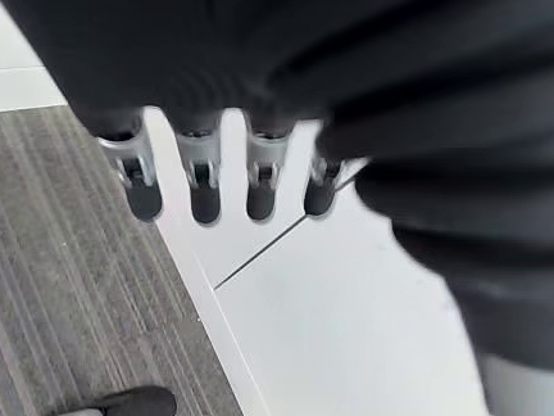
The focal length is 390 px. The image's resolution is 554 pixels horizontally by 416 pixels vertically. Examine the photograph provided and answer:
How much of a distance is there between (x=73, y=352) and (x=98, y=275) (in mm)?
110

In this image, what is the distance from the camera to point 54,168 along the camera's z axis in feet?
1.942

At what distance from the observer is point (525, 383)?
2.89 inches

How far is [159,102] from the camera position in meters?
0.092

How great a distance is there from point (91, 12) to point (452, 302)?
10.74 inches

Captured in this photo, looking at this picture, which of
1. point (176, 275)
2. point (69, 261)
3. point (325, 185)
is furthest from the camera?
point (176, 275)

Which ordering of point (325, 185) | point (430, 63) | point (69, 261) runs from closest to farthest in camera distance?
1. point (430, 63)
2. point (325, 185)
3. point (69, 261)

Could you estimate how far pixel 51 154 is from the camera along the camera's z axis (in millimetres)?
598

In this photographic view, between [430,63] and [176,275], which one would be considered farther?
[176,275]

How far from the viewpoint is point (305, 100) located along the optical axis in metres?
0.072

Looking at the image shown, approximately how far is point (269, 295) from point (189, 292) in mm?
205

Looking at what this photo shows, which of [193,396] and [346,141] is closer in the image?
[346,141]

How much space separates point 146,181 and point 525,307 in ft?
0.408

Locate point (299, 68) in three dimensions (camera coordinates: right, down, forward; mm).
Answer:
(4, -24, 67)

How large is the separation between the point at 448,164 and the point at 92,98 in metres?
0.080

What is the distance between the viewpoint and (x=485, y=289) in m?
0.061

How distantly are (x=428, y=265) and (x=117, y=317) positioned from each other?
0.577 meters

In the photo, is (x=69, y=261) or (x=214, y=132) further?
(x=69, y=261)

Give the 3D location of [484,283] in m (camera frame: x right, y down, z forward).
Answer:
(0.032, 0.012, 0.061)

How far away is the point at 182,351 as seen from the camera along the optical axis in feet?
1.948

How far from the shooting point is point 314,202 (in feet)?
0.542

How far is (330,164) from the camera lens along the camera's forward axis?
11.1 centimetres

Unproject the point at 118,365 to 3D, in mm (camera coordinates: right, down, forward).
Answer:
(-224, 223, 539)
